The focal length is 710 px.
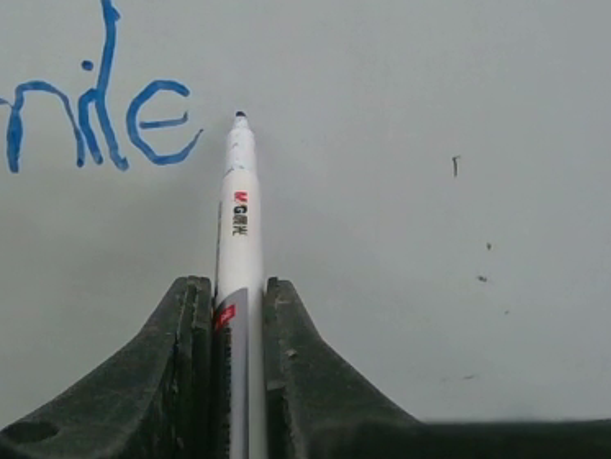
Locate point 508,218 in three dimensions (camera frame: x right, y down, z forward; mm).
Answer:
(68, -4, 243)

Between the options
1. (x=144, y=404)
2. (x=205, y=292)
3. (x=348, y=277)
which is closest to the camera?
(x=144, y=404)

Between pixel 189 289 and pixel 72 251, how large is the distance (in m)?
0.105

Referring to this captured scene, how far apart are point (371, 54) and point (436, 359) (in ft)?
0.406

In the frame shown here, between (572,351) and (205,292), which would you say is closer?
(205,292)

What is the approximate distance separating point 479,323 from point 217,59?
0.138 meters

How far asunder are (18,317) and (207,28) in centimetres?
11.6

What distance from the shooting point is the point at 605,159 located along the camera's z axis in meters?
0.237

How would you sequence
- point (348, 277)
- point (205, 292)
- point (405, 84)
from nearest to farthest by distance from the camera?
point (205, 292), point (405, 84), point (348, 277)

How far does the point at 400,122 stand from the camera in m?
0.218

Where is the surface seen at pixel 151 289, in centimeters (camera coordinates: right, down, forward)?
(-5.1, 2.0, 23.5)

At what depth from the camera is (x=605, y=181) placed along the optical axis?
241 mm

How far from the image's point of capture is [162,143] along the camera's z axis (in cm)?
20.9

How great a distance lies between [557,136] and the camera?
0.754 feet

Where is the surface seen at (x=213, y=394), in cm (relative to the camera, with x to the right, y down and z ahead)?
(-1.1, 2.0, 8.8)

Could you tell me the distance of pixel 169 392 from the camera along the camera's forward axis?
0.290 ft

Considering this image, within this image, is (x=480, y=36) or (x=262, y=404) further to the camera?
(x=480, y=36)

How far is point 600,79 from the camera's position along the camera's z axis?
22.1 cm

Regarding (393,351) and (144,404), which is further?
(393,351)

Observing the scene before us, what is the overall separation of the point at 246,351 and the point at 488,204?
15.2 cm

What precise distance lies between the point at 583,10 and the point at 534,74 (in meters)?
0.022

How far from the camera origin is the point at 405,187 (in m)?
0.231

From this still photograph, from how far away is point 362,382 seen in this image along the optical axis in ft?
0.305
